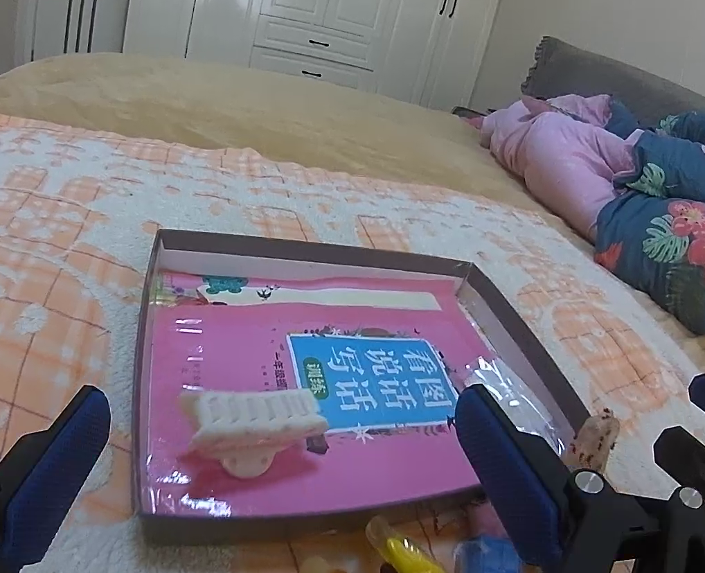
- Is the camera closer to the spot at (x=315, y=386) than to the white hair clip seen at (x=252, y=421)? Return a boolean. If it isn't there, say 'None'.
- False
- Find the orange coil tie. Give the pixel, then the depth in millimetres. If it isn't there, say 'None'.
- None
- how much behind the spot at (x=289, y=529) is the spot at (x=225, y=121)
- The camera's distance to the spot at (x=225, y=121) is greater than its distance to the spot at (x=289, y=529) by 557 mm.
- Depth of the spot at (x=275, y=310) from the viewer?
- By my estimate, the spot at (x=275, y=310) is 324 mm from the camera.
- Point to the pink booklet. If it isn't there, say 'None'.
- (x=239, y=346)
